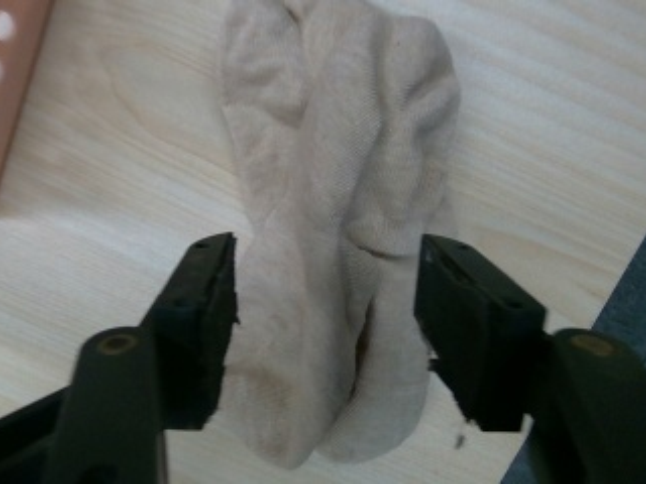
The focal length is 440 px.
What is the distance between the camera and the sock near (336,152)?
Around 146 mm.
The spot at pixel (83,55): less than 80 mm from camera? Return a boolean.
False
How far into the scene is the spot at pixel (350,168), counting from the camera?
That's 147 mm.
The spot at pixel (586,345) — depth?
Approximately 70 mm.
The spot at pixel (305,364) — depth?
It's about 167 mm away.
